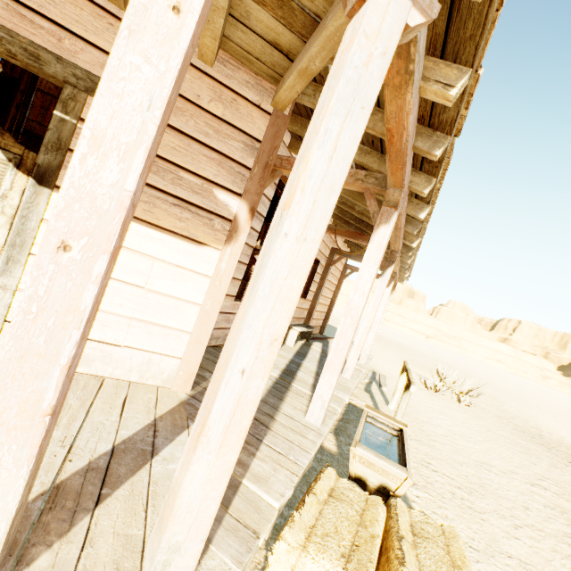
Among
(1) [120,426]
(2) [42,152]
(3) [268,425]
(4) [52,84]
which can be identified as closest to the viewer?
(1) [120,426]

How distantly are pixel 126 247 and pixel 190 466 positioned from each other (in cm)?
189

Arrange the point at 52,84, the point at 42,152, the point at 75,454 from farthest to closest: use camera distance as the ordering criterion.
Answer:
the point at 52,84 → the point at 42,152 → the point at 75,454

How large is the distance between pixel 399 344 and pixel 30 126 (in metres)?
29.8

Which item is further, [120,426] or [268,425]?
[268,425]

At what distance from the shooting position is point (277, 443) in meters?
2.43

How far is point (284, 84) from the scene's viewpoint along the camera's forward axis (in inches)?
91.3

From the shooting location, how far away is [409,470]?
269 centimetres

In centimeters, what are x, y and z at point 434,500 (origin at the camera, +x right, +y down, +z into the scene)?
(171, 247, 327)

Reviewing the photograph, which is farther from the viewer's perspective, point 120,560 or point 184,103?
point 184,103

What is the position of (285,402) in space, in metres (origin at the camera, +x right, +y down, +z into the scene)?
(-0.01, 1.37, 3.32)

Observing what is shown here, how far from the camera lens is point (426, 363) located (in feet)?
63.8

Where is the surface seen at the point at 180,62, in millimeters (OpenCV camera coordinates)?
(-325, -691, 886)

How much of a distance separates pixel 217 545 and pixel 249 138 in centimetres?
287

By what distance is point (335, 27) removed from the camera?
1.65 metres

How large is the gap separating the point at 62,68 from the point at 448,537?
4.36 metres

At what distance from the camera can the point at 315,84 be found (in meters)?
2.78

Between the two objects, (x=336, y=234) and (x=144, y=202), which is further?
(x=336, y=234)

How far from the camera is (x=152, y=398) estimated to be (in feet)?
7.88

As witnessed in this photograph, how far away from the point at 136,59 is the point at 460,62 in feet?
5.97

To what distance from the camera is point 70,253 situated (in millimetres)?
850

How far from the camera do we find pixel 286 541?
1.55 metres

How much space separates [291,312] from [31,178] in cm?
225
